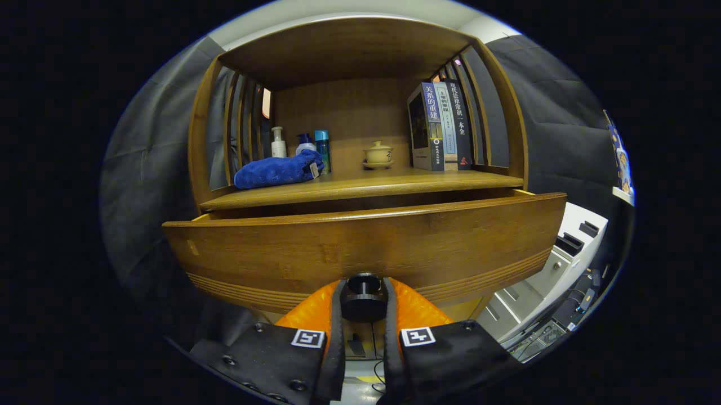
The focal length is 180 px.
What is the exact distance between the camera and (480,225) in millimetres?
145

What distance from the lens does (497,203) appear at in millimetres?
142

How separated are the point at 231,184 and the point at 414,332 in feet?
1.440

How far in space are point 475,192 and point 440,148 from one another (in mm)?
181

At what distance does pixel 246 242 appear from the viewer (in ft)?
0.467

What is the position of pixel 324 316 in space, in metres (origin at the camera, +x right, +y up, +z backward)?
(-0.024, -0.073, -0.090)

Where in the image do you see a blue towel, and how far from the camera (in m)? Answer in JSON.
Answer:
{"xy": [279, 170], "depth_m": 0.332}

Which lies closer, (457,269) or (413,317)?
(413,317)

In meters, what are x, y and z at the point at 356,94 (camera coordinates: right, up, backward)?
(-0.031, 0.469, -0.530)

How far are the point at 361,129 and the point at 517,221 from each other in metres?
0.565

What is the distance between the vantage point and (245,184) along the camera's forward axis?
0.336m

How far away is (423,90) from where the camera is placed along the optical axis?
1.092 ft

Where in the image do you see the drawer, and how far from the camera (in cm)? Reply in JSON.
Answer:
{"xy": [360, 247], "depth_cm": 14.6}

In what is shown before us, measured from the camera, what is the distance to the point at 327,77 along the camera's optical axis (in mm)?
473

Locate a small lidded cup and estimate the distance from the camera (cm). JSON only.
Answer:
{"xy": [378, 153], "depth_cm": 49.5}

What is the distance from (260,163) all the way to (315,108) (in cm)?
34.8

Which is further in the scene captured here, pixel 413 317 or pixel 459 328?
pixel 413 317

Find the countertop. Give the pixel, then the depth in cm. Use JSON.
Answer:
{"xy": [360, 185], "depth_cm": 24.4}

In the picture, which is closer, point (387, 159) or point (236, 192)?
point (236, 192)

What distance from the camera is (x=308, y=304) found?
10.3cm

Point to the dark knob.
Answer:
[363,295]

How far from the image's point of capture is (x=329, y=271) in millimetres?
151
